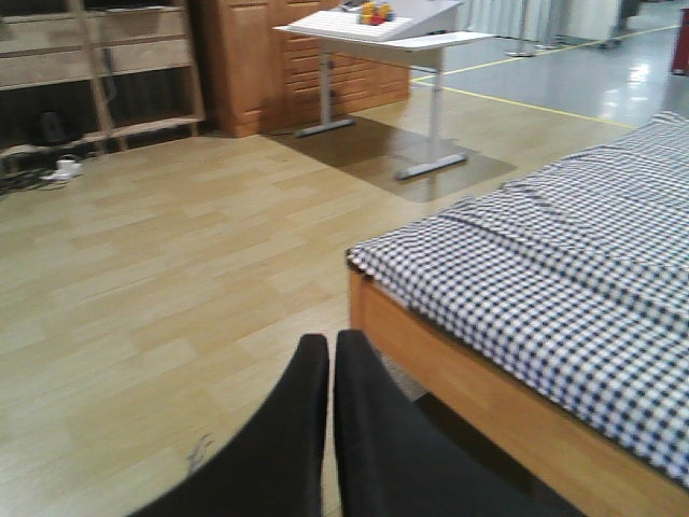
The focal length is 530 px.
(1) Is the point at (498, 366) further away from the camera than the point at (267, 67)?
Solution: No
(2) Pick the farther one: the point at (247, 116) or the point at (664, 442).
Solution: point at (247, 116)
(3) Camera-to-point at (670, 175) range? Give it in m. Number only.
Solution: 1.40
